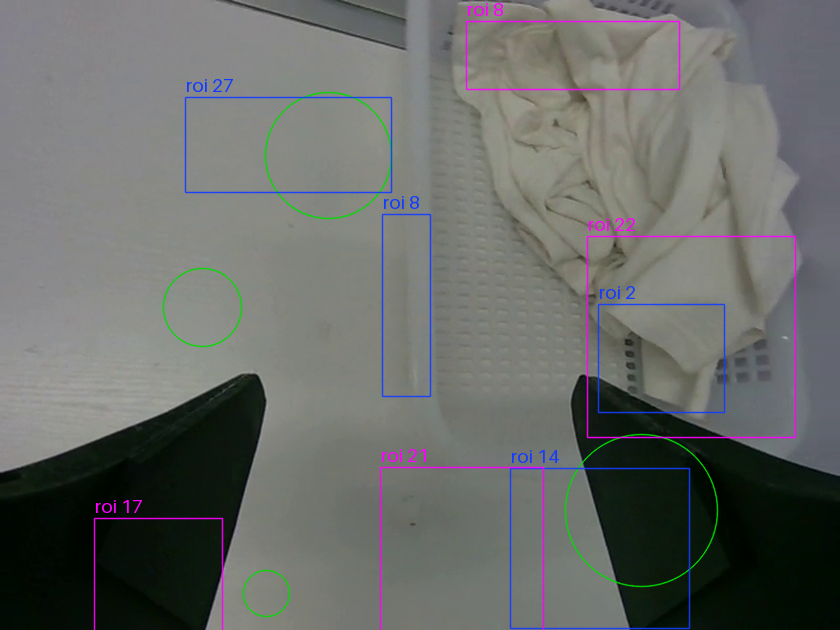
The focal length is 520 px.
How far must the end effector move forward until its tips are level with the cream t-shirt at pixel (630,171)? 26.0 cm forward.
